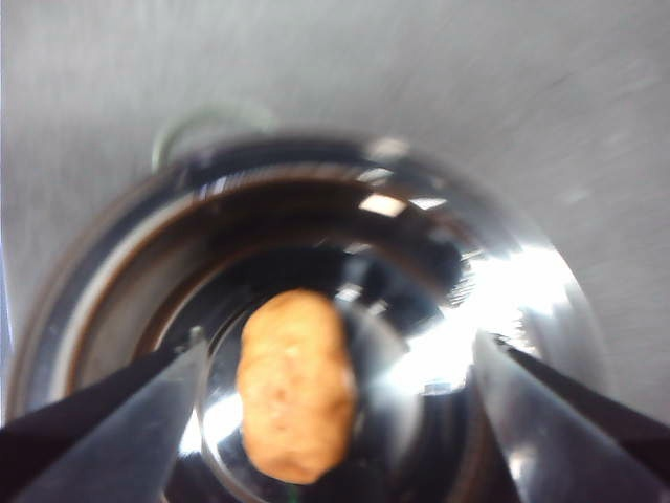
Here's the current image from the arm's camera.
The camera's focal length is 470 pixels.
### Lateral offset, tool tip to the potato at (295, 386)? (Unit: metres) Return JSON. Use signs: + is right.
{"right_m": -0.022}

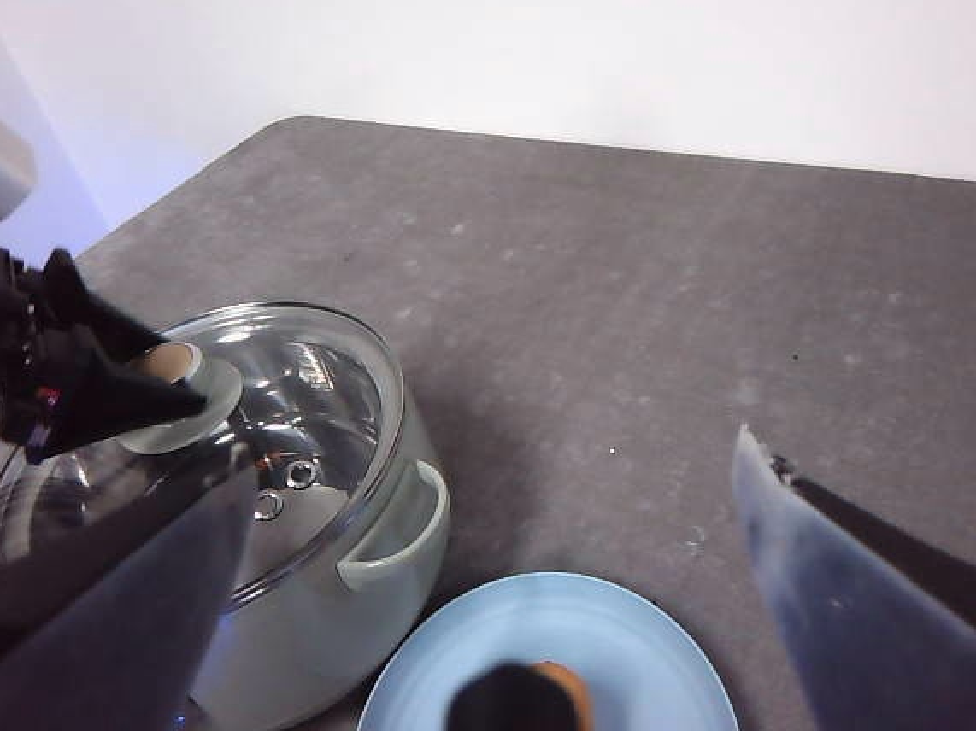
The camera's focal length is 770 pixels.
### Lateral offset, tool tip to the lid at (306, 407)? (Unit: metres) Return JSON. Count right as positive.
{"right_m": -0.133}

